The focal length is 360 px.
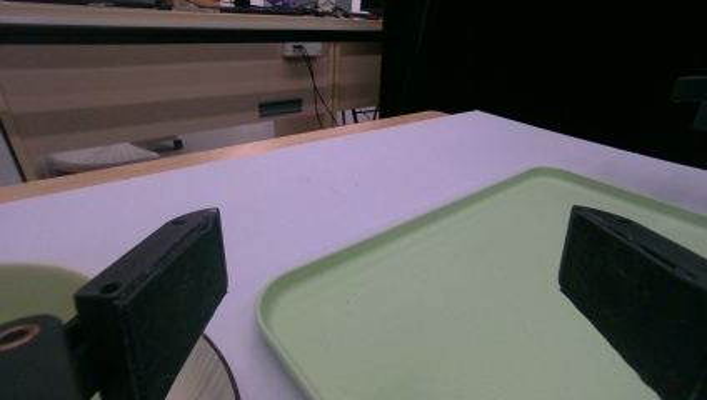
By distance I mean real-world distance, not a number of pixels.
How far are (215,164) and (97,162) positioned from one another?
1.441 meters

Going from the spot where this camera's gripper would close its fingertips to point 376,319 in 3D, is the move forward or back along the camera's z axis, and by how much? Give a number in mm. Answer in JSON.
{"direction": "forward", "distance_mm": 98}

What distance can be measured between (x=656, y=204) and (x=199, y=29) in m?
1.028

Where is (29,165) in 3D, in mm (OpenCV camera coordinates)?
(-963, -102, 1064)

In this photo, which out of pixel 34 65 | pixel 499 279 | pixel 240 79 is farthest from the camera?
pixel 240 79

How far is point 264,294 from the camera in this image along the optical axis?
0.210 meters

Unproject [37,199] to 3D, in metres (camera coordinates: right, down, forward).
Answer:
(-0.277, -0.001, 0.314)

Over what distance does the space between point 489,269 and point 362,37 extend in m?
1.336

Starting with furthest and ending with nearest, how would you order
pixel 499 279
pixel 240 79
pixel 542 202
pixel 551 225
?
pixel 240 79, pixel 542 202, pixel 551 225, pixel 499 279

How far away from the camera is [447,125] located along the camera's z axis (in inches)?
23.13

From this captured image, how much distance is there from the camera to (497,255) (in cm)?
27.4

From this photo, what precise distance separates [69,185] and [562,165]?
1.883 feet

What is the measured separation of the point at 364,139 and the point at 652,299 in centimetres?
45.2

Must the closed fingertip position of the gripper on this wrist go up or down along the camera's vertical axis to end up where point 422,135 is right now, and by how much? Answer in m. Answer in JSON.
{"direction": "up", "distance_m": 0.102}

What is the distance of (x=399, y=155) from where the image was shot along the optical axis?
0.457m

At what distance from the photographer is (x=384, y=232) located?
0.897ft

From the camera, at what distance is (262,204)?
32.7cm

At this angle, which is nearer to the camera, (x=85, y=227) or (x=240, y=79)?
(x=85, y=227)

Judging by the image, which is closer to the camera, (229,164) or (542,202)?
(542,202)

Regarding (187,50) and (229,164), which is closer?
(229,164)

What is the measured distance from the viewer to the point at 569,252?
9.0 centimetres

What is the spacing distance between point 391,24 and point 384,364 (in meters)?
1.533

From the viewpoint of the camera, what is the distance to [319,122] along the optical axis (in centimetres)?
165.7

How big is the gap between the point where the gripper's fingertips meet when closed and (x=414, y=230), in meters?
0.184

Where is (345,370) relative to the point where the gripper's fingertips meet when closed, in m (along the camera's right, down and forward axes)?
(-0.014, 0.078, 0.067)

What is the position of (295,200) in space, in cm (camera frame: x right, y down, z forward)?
(-5.4, 0.0, 33.7)

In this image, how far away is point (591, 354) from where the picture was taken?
19.5 cm
